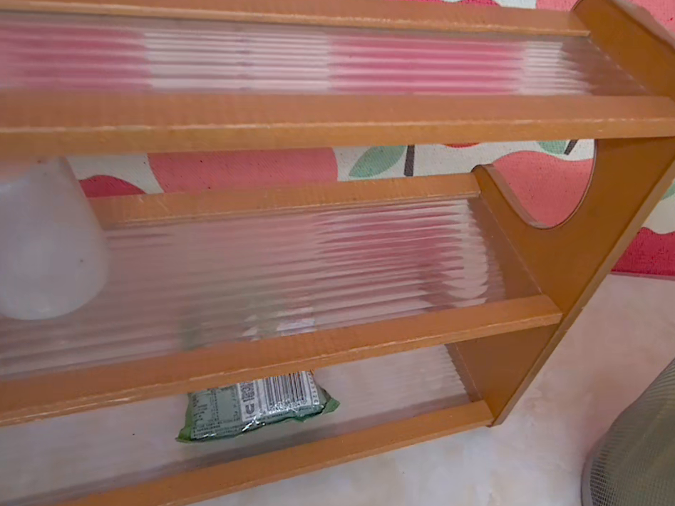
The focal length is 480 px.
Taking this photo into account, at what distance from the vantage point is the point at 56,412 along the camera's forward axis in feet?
0.770

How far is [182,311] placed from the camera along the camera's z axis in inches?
11.04

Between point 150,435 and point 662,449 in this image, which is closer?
point 662,449

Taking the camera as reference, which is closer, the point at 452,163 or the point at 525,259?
the point at 525,259

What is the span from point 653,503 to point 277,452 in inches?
10.67

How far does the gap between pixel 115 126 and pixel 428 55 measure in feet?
0.446

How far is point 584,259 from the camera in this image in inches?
11.01

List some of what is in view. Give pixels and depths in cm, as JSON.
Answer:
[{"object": "green packet", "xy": [254, 405], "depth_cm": 37.0}]

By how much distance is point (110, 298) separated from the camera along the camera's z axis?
0.283 m

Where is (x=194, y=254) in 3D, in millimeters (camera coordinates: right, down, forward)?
(-88, 3, 313)

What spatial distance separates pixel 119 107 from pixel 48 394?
0.486 ft

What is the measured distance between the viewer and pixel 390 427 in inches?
15.12

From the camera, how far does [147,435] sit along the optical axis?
0.383 meters

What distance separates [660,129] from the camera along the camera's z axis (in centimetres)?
20.7

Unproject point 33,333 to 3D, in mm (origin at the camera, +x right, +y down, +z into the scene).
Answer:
(-155, 41, 262)

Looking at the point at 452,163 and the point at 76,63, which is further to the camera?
the point at 452,163

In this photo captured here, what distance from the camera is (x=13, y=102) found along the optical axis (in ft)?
0.500

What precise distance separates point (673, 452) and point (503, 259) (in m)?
0.162
